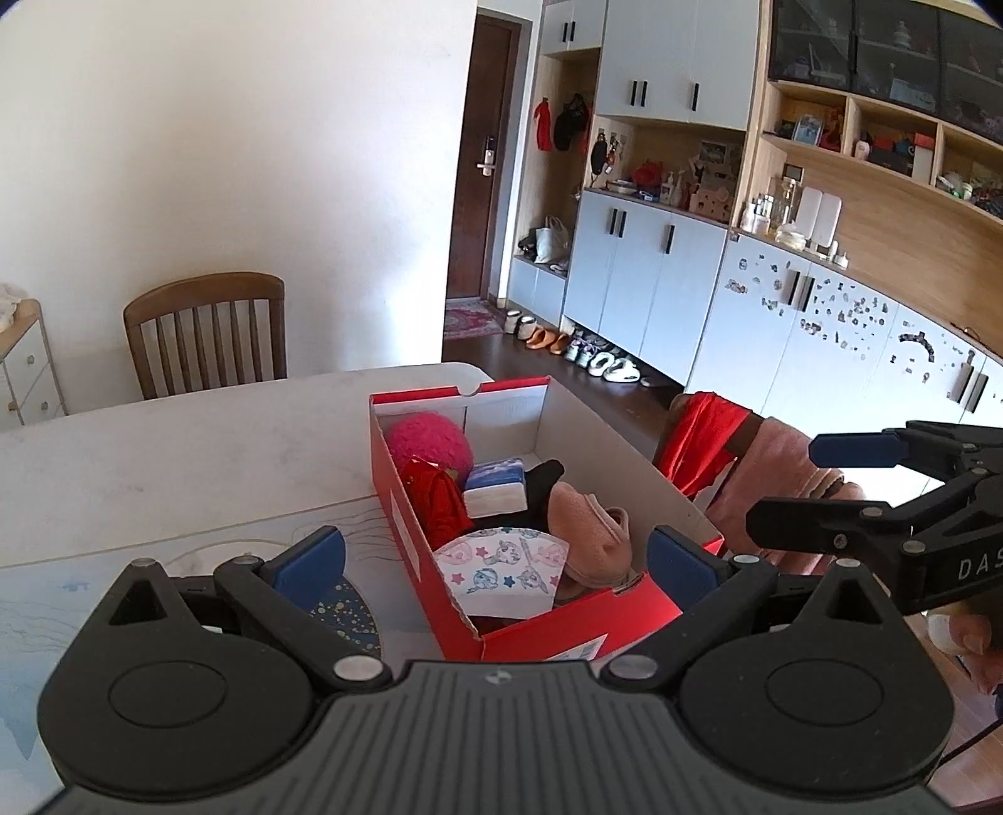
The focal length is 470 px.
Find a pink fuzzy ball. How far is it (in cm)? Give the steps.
Pixel: (430, 442)
Edges: (384, 435), (472, 450)
Size in pixels = √((472 - 384)² + (450 - 435)²) = 89 px
Real size ≈ 8.5 cm
Depth = focal length · real size / size in pixels = 470 · 8.5 / 89 = 44.9 cm
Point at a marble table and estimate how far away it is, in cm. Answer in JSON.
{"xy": [189, 452], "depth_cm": 49.3}
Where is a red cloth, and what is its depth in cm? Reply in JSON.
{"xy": [436, 505], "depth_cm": 38.0}
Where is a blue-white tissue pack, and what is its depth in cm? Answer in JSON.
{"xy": [496, 486], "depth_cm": 38.4}
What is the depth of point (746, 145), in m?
1.584
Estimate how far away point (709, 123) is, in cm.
167.9
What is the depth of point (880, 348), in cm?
128.9
